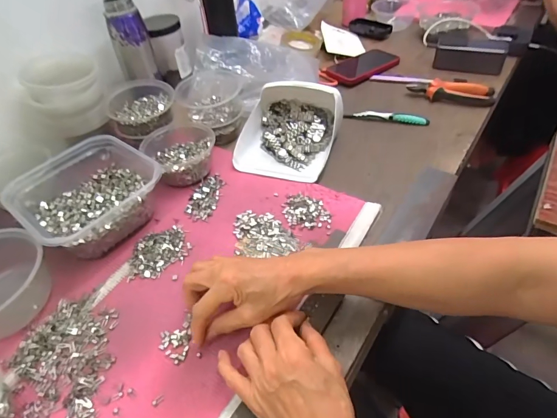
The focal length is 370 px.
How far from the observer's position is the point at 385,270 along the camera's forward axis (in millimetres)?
357

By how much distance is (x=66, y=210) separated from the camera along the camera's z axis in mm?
522

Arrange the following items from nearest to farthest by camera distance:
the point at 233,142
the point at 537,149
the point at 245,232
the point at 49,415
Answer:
the point at 49,415, the point at 245,232, the point at 233,142, the point at 537,149

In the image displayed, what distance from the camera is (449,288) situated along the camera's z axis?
0.35 metres

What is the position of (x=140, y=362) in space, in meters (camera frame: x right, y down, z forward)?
(-0.146, 0.161, 0.387)

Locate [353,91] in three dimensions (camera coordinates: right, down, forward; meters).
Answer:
(0.154, -0.243, 0.761)

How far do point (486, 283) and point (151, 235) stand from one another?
1.299 ft

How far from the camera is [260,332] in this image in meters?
0.35

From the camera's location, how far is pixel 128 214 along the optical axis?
47.8 centimetres

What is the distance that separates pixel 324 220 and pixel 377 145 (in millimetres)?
201

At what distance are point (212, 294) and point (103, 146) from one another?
1.106ft

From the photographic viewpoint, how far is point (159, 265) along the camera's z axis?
18.34 inches

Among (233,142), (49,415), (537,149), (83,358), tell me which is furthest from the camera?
(537,149)

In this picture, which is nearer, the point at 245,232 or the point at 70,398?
the point at 70,398

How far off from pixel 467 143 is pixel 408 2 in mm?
629

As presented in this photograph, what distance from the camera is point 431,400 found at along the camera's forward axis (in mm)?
517

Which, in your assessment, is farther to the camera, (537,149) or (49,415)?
(537,149)

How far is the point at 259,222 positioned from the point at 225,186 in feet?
0.32

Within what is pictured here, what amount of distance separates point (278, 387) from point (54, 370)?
0.813 ft

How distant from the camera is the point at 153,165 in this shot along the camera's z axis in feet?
1.63

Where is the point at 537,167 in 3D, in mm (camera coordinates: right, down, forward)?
(518, -85, 757)

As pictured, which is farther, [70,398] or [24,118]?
[24,118]

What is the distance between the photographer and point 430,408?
0.51m
